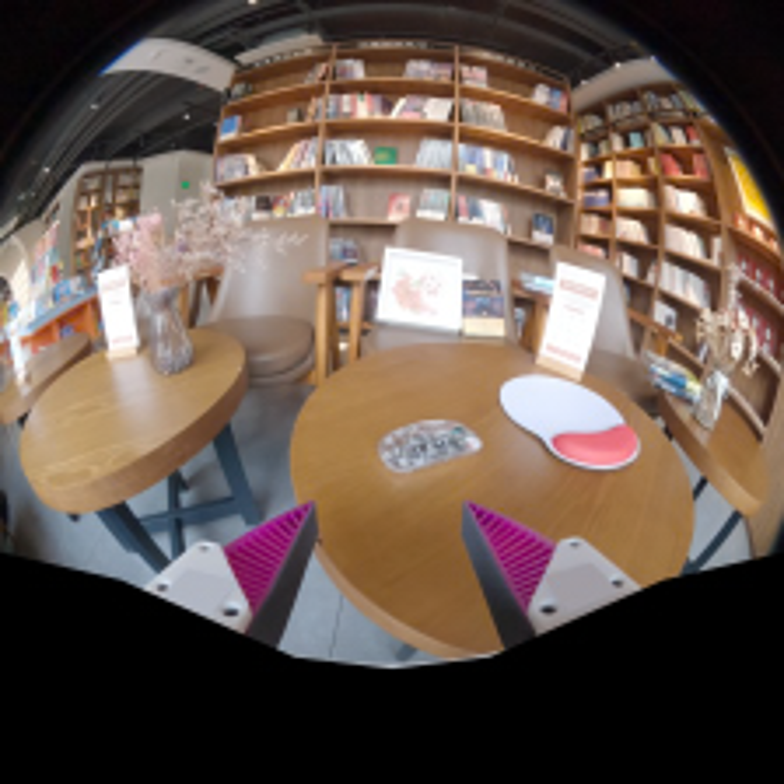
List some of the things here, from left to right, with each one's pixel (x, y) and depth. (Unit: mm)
1. glass vase: [169, 344], 426 mm
2. pink dried flower bouquet: [211, 232], 364 mm
3. beige leather chair: [285, 323], 1033 mm
4. book: [383, 155], 1666 mm
5. book: [397, 204], 1895 mm
6. white picture board: [418, 288], 1052 mm
7. beige leather chair: [481, 250], 1079 mm
8. book: [481, 299], 1039 mm
9. book: [540, 225], 1780 mm
10. book: [554, 183], 1550 mm
11. white menu sign: [568, 337], 541 mm
12. white red mouse pad: [572, 421], 404 mm
13. beige leather chair: [614, 358], 1007 mm

